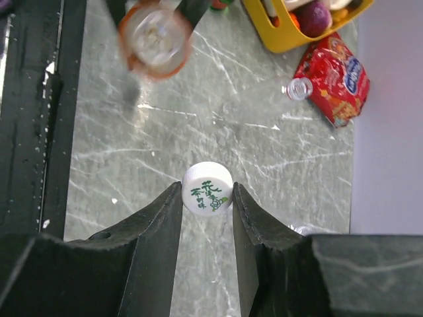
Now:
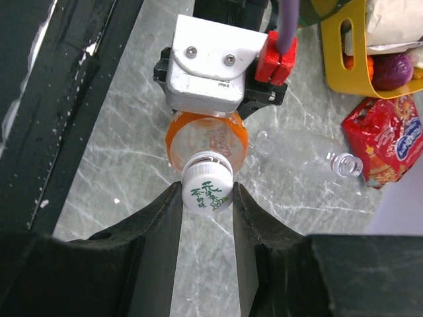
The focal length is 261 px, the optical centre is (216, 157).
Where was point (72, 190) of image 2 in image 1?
[69, 201]
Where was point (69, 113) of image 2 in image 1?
[46, 130]
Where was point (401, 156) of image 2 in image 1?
[352, 90]
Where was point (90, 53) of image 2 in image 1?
[51, 72]
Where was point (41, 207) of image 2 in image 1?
[44, 227]
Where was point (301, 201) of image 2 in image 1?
[283, 157]
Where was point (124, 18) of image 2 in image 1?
[73, 36]
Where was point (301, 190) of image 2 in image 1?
[279, 148]
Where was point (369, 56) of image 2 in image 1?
[290, 12]
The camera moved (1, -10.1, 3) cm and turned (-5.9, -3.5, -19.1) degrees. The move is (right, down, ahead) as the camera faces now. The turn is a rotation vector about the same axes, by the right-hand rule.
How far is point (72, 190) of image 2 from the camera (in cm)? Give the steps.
Same point in image 1: (69, 201)
Lens distortion: small
Without the rotation = (69, 201) rotated by (5.9, 3.5, 19.1) degrees = (88, 127)
Disparity in y = 127 - 190 = -63 px
Pixels from centre = 127 - 157 = -30 px
Depth = (focal length · move down - pixels from centre · move ahead) / disparity = (261 · (-10.1) - (-30) · 3) / (-63) = (-2636.1 - (-90)) / (-63) = -2546.1 / (-63) = 40.4 cm
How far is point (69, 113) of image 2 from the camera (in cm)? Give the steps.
Same point in image 1: (46, 130)
Lens distortion: small
Without the rotation = (46, 130) rotated by (5.9, 3.5, 19.1) degrees = (86, 53)
Disparity in y = 53 - 113 = -60 px
Pixels from centre = 53 - 157 = -104 px
Depth = (focal length · move down - pixels from centre · move ahead) / disparity = (261 · (-10.1) - (-104) · 3) / (-60) = (-2636.1 - (-312)) / (-60) = -2324.1 / (-60) = 38.7 cm
